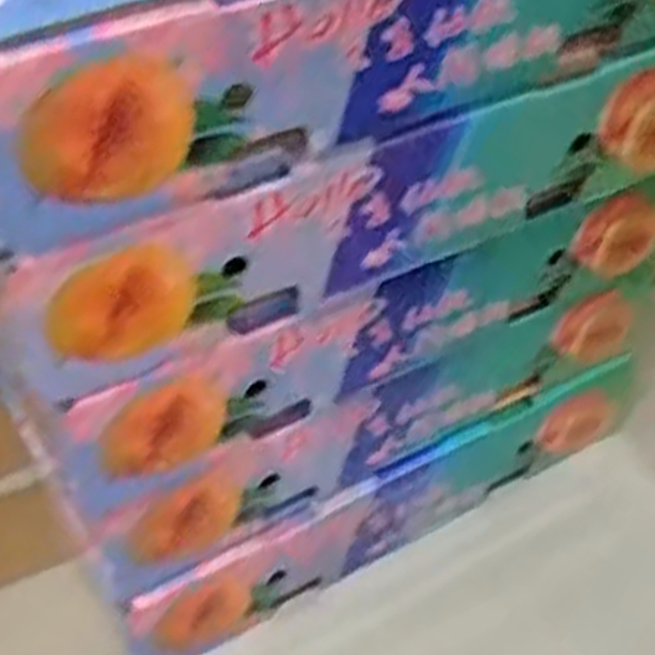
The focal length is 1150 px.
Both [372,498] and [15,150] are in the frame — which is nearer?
[15,150]

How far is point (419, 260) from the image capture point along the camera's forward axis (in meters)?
0.599

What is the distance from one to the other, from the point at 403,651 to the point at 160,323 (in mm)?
446

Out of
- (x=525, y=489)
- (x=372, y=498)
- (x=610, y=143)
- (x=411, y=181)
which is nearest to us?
(x=411, y=181)

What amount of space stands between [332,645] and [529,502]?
0.603 ft

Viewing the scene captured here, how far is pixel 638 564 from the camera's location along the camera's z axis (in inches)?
33.27

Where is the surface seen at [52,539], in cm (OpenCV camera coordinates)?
(-18.7, 14.6, 80.7)

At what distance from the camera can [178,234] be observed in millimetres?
505

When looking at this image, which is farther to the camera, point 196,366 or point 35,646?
point 35,646

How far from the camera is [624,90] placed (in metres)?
0.602

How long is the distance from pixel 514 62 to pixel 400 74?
6.8 centimetres

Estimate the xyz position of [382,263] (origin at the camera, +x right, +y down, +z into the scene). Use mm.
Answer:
(28, -32, 581)

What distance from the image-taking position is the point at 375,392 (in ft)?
2.242

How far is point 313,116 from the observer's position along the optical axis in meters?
0.491

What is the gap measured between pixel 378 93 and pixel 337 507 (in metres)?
0.325

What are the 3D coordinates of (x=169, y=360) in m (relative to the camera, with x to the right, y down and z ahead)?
(-0.075, 0.016, 0.557)

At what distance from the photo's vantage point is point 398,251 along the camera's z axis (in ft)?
1.909

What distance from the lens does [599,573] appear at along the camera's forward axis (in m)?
0.855

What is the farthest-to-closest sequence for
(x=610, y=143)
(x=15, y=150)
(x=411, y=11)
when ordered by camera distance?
1. (x=610, y=143)
2. (x=411, y=11)
3. (x=15, y=150)

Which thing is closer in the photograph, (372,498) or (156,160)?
(156,160)

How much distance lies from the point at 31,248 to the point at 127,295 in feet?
0.184

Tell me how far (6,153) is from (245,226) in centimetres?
12.4

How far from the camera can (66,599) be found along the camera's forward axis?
79.0cm
